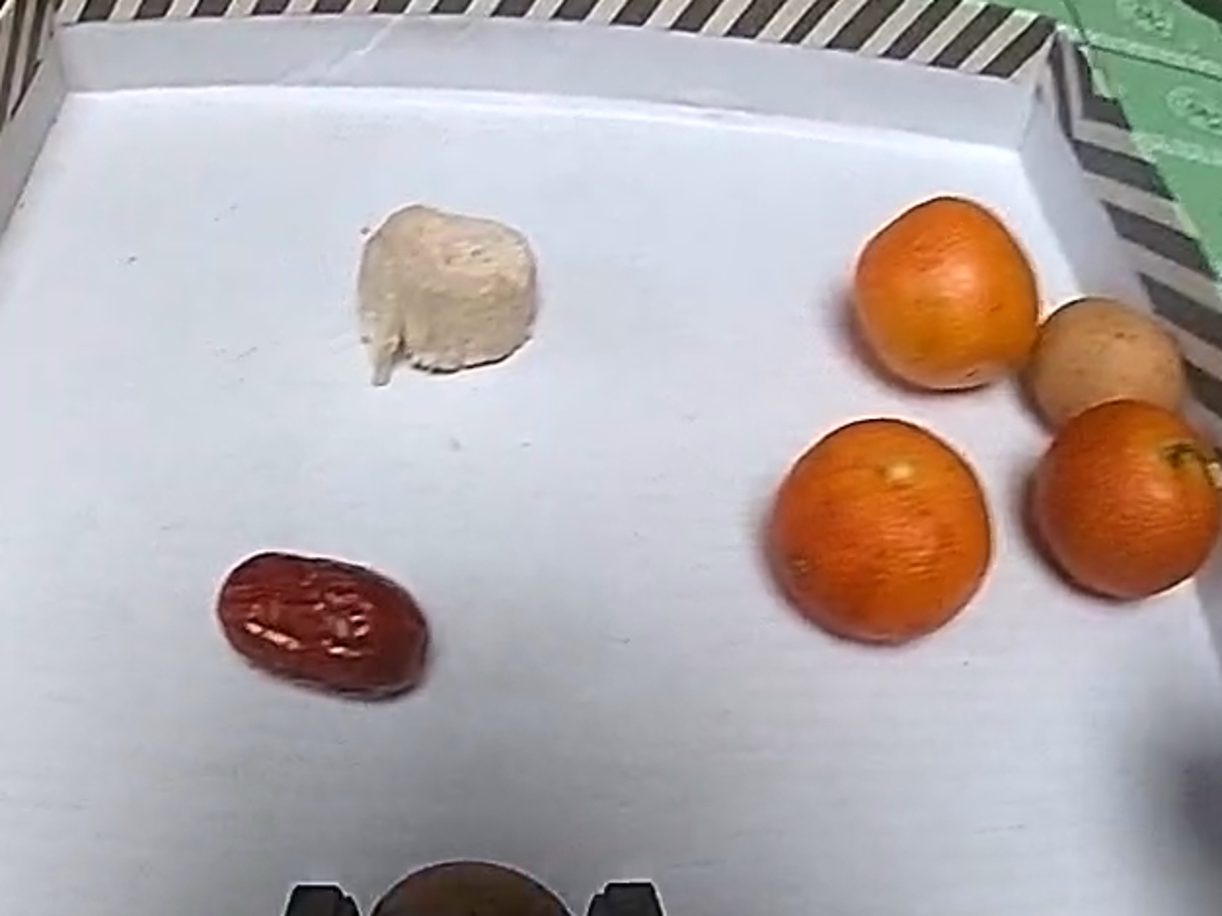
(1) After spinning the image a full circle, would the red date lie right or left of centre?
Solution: Left.
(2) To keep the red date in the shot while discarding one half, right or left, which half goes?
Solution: Right.
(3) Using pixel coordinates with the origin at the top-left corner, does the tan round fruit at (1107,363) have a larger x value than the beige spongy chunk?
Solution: Yes.
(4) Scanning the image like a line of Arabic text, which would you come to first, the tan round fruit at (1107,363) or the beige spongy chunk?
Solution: The tan round fruit.
